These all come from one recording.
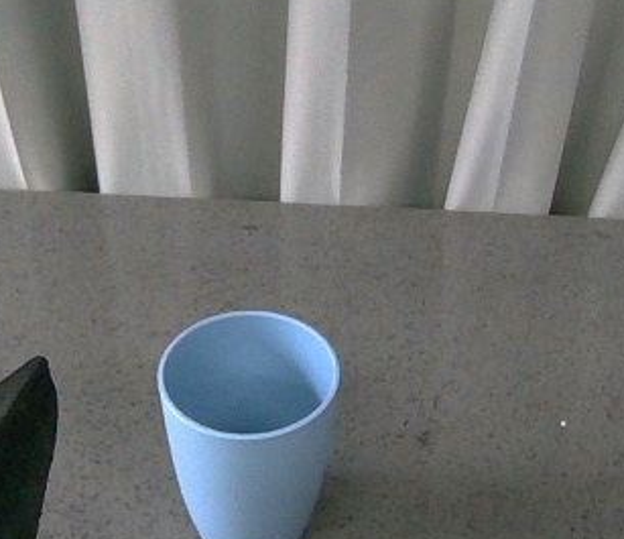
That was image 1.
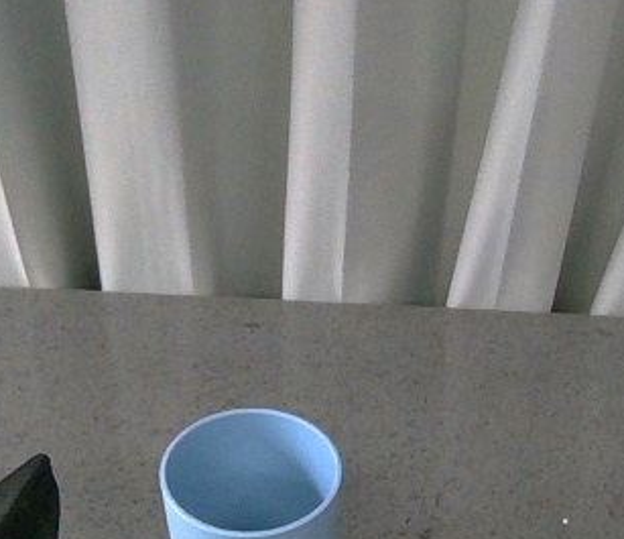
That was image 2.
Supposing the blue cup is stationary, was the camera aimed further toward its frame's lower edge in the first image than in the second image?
yes

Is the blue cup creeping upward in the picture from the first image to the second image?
no

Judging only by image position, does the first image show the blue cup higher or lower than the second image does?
higher

